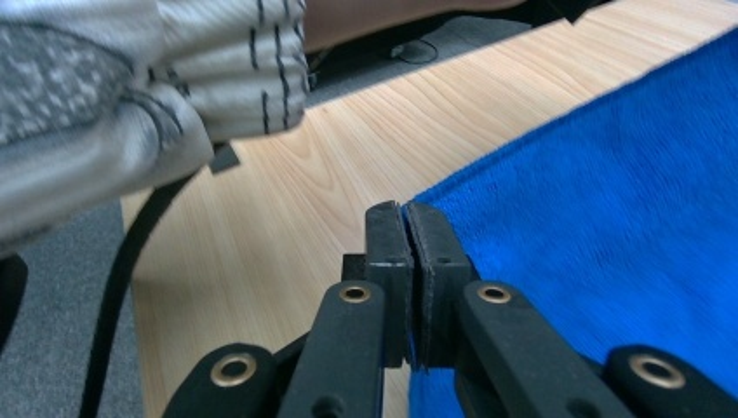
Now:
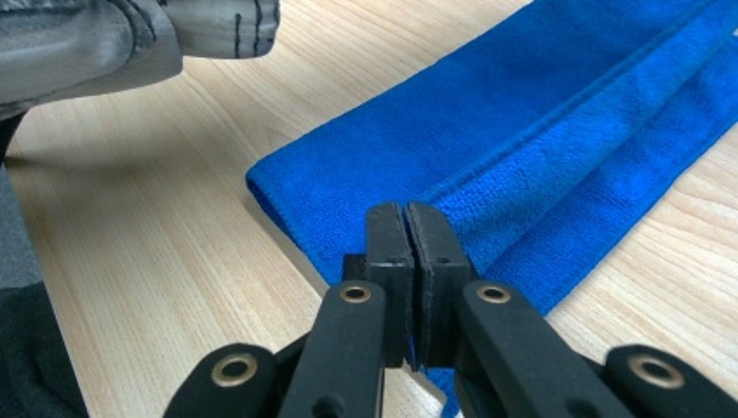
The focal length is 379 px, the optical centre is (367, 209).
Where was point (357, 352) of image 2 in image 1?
on the gripper
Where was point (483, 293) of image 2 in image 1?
on the gripper
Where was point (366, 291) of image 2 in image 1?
on the gripper
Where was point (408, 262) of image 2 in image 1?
on the gripper
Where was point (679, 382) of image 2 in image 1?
on the gripper
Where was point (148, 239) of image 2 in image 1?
out of view
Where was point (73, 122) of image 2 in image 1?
hidden
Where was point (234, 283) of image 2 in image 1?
out of view
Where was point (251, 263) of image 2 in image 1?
out of view
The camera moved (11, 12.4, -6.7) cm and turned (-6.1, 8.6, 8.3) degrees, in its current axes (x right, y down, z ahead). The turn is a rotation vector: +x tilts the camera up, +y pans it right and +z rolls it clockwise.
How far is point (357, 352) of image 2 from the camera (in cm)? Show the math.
Same point in image 1: it moves with the camera, so can't triangulate
Depth by eye ≈ 5.6 cm
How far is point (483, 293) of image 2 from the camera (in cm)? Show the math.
Same point in image 1: it moves with the camera, so can't triangulate
Depth by eye ≈ 7.1 cm
